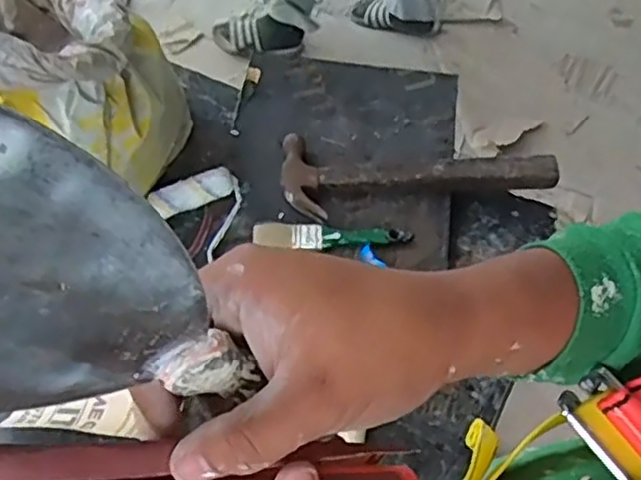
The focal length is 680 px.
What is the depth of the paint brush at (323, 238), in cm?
80.8
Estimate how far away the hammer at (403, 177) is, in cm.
85.0
